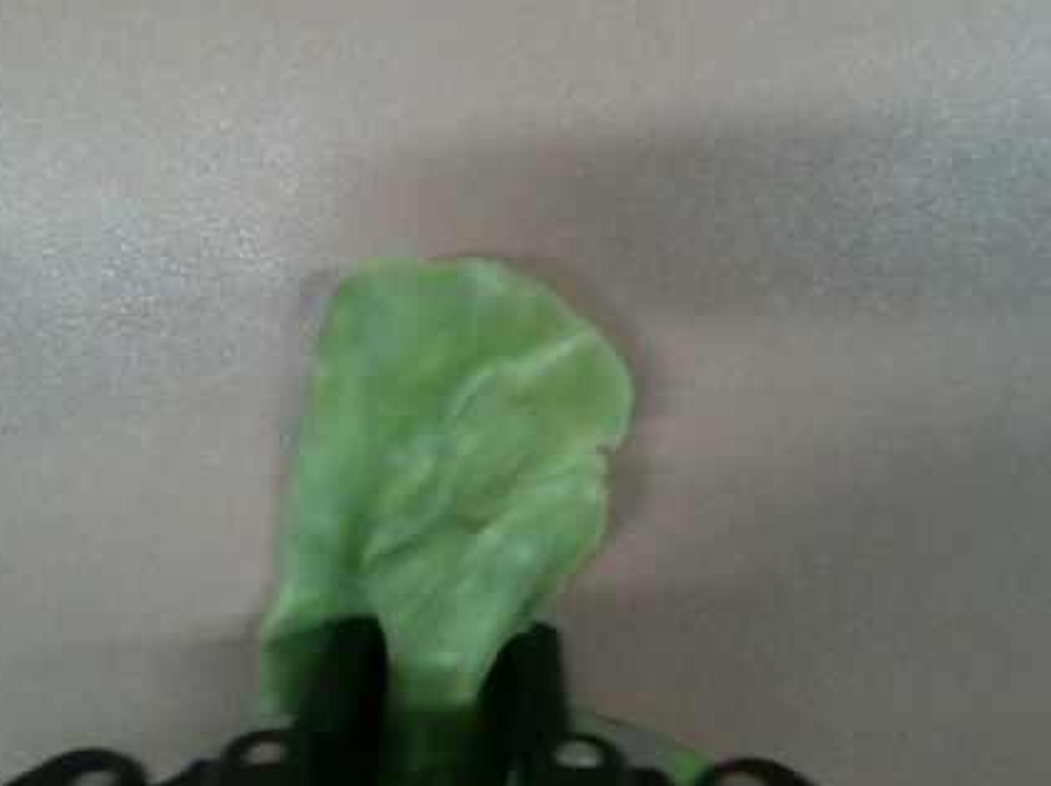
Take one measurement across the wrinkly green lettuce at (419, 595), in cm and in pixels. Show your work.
True size ≈ 3.7 cm
Edges: (283, 567), (532, 619)
Size in the image = √((532 - 283)² + (619 - 567)²) = 254 px
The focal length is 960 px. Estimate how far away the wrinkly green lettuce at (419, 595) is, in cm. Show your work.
Depth = focal length · true size / size in the image = 960 · 3.7 / 254 = 14.0 cm
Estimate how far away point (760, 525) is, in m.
0.153
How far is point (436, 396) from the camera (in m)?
0.136
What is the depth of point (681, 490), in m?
0.152
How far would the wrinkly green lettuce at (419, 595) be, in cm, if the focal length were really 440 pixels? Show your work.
Depth = focal length · true size / size in the image = 440 · 3.7 / 254 = 6.4 cm
